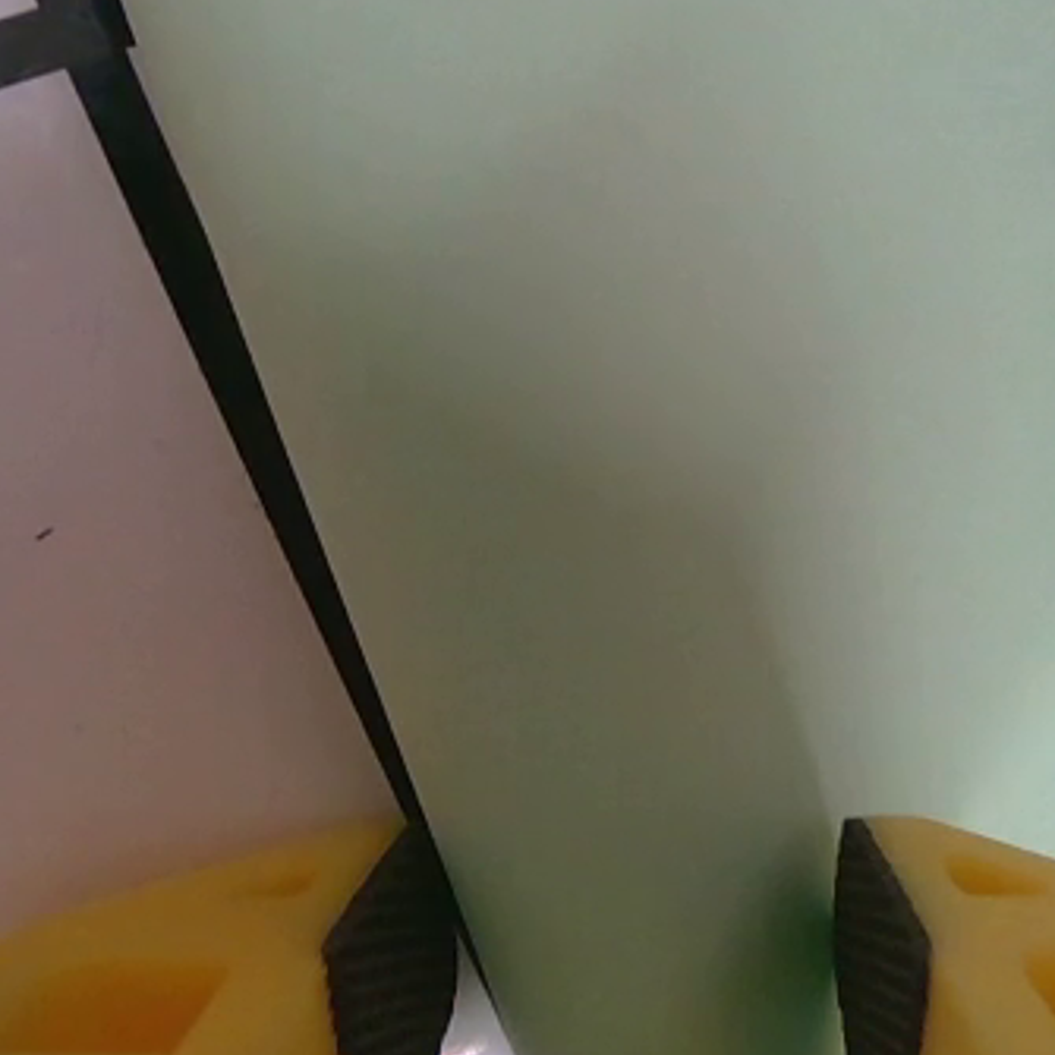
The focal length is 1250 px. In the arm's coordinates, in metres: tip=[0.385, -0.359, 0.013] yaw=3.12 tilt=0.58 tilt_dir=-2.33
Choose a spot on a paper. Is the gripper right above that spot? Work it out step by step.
Paper: at (681, 285)
Spot straight below the gripper: (619, 860)
Error right in the picture ≈ 0.005 m
Error up in the picture ≈ 0.044 m
Picture right, in the arm's axes = (cos(yaw), sin(yaw)) = (cos(3.12), sin(3.12)) = (-1.000, 0.022)
Picture up, in the arm's axes = (-sin(yaw), cos(yaw)) = (-0.022, -1.000)
Move = error right · picture right + error up · picture up = 0.005 · (-1.000, 0.022) + 0.044 · (-0.022, -1.000) = (-0.006, -0.044) m
Target = tip + move = (0.385, -0.359) + (-0.006, -0.044) = (0.379, -0.403) m
Distance to move = √((-0.006)² + (-0.044)²) = 0.044 m
Lined up (within 0.02 m)? 0.044 ≥ 0.02, so no
